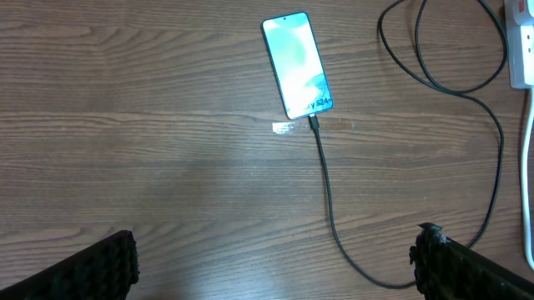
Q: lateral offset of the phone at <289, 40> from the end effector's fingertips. Right by 0.034 m.
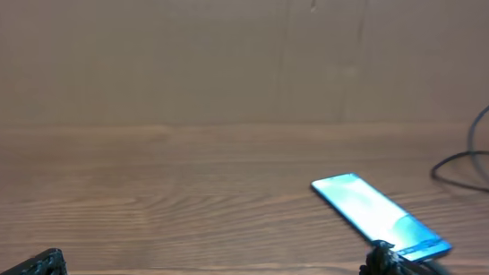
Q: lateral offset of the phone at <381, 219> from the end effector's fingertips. Right by 0.208 m.
